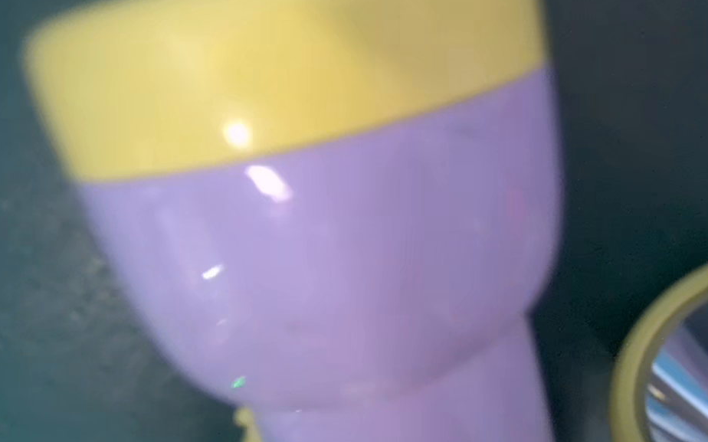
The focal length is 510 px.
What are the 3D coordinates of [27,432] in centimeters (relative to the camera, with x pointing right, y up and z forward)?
(-5.1, -3.2, 10.0)

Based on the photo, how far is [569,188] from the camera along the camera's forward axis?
7.9 centimetres

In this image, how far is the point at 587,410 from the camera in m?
0.092

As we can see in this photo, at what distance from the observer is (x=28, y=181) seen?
85mm

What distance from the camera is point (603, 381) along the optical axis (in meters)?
0.090

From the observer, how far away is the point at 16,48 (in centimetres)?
7.9

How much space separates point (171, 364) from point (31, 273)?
0.078 ft

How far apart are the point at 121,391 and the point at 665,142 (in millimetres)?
97

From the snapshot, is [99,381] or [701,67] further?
[99,381]

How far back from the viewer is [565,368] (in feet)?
0.294

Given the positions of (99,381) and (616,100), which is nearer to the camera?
(616,100)

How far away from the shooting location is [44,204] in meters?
0.086

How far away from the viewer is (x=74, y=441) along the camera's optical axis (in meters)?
0.100

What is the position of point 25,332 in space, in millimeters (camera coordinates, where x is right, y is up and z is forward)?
(-49, -16, 94)

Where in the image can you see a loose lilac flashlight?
[327,258]

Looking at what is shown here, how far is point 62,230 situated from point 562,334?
81 millimetres
